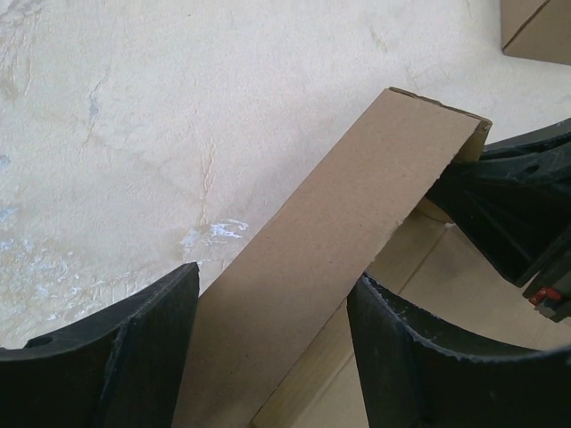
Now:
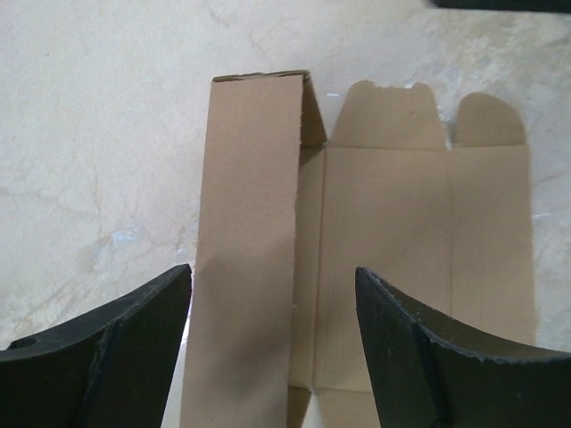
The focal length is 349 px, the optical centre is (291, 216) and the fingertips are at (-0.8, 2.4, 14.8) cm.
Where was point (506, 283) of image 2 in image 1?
out of view
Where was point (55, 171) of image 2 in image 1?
[165, 137]
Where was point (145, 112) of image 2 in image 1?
[281, 107]
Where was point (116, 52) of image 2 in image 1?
[264, 37]
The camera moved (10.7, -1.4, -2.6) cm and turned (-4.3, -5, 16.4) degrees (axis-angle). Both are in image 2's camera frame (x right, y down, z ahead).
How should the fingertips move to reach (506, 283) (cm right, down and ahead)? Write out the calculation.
In image 1: out of view, so can't triangulate
Depth by eye: about 23.5 cm
Right of the camera: about 14.7 cm
Down from the camera: about 4.6 cm
Offset = (right, down, depth) - fingertips = (14.7, 4.6, 23.5) - (-0.8, 2.4, 14.8) = (15.5, 2.2, 8.7) cm
Between the fingers? no
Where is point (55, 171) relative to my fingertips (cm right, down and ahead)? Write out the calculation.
In image 1: (165, 137)
Lens distortion: small
Without the rotation = (165, 137) rotated by (4.3, 5, -16.4) degrees = (176, 146)
Shift in x = 176 - 55 = 121 px
Pixels from centre = 176 - 291 = -115 px
Depth = (focal length * move right - pixels from centre * move ahead) / shift = (349 * 10.7 - (-115) * (-2.6)) / 121 = (3734.3 - 299) / 121 = 3435.3 / 121 = 28.4 cm
Right of the camera: about -19.5 cm
Down from the camera: about -3.7 cm
Offset = (right, down, depth) - fingertips = (-19.5, -3.7, 28.4) - (-0.8, 2.4, 14.8) = (-18.7, -6.1, 13.6) cm
Between the fingers? no
